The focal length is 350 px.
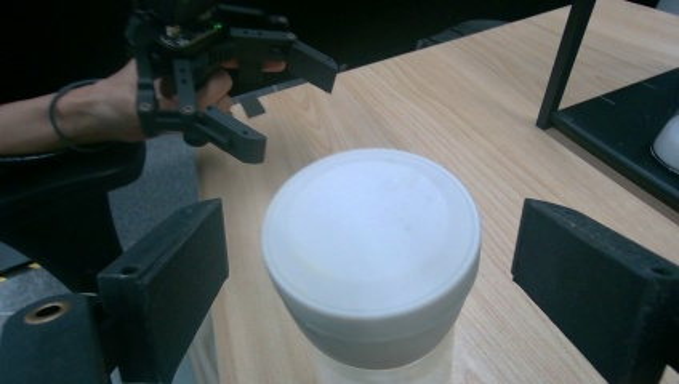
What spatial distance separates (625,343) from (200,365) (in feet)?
0.778

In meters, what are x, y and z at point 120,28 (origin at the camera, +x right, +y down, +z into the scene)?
(-0.269, -0.203, 0.426)

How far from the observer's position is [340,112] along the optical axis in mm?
432

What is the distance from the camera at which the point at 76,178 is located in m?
0.378

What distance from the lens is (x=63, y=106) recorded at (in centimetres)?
32.2

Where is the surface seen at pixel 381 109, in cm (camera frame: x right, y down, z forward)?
(5.2, -10.0, 42.3)

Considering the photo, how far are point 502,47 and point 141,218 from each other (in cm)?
131.9

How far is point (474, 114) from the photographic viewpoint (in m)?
0.390

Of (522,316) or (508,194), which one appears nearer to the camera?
(522,316)

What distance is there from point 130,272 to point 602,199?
1.099 feet

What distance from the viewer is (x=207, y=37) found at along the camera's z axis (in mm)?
299

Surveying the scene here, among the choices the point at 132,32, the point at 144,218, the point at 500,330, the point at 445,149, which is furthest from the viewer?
the point at 144,218

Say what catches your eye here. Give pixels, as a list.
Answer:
- jar (372, 256)

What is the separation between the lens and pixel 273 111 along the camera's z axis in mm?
454

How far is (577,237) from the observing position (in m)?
0.077

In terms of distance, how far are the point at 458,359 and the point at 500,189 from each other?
15.6 centimetres

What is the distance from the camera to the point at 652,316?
6.3cm

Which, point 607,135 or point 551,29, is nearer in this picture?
point 607,135
